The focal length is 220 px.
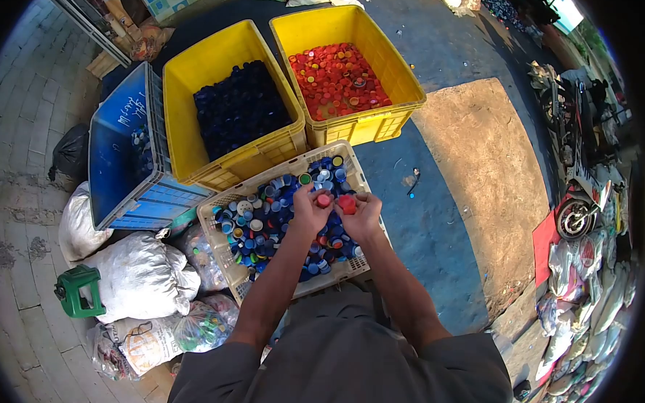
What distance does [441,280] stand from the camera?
4.273ft

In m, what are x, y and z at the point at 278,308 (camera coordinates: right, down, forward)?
(-0.079, 0.197, 0.371)

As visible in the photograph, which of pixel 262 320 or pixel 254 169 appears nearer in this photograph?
pixel 262 320

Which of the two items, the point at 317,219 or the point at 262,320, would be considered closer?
the point at 262,320

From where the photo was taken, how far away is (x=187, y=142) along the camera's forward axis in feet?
2.219

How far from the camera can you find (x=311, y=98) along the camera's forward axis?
96.3 centimetres

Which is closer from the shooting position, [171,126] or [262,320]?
[262,320]

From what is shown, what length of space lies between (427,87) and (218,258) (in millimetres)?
1881

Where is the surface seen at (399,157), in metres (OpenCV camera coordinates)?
(0.523, -0.300, 1.429)

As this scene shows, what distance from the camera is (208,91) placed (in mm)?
896

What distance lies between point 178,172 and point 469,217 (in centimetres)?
172.2

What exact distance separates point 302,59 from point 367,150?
70.3cm

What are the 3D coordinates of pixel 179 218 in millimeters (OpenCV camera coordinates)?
(-885, 101, 1174)

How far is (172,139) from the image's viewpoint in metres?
0.591

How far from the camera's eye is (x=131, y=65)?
140.5 cm

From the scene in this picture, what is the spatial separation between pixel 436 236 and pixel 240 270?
125.7cm

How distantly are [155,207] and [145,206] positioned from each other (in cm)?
6.0

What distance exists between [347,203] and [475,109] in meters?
1.834

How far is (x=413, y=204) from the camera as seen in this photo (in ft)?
4.639

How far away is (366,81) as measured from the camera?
92.9 cm

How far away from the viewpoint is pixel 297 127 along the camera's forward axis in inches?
23.04

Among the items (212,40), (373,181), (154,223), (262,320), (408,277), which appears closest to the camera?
(262,320)

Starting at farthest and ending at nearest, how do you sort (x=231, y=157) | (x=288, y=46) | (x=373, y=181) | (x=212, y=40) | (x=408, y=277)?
(x=373, y=181) > (x=288, y=46) > (x=212, y=40) > (x=231, y=157) > (x=408, y=277)
